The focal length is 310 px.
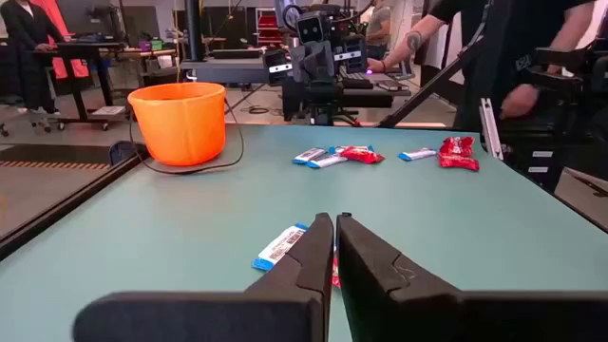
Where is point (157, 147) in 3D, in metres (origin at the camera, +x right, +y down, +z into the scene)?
(-0.279, -0.048, 0.571)

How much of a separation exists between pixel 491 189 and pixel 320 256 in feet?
1.606

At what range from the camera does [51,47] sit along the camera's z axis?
11.920 feet

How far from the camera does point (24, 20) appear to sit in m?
3.460

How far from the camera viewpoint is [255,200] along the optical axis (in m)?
0.439

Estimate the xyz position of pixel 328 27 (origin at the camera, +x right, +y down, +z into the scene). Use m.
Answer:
(0.038, -0.260, 0.542)

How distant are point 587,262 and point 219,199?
445 mm

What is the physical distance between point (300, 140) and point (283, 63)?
0.169 metres

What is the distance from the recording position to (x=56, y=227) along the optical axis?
0.381m

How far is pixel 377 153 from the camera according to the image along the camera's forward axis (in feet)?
2.000

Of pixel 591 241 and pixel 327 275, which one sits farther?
pixel 591 241

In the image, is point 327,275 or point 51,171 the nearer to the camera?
point 327,275

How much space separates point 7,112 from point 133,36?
1.813 metres

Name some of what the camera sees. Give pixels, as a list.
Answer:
- white-and-blue bar [280,246]

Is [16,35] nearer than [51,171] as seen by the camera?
No

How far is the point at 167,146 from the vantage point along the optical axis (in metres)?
0.565

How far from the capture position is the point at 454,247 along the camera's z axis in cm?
34.7

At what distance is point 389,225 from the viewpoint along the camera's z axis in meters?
0.385
